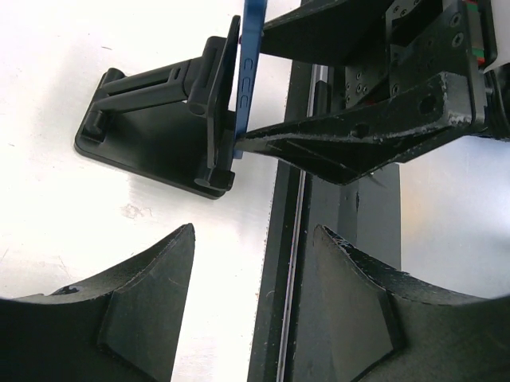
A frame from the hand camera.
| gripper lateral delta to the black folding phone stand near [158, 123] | Left by 3.0 in. |
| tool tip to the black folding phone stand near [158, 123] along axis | 4.6 in. |
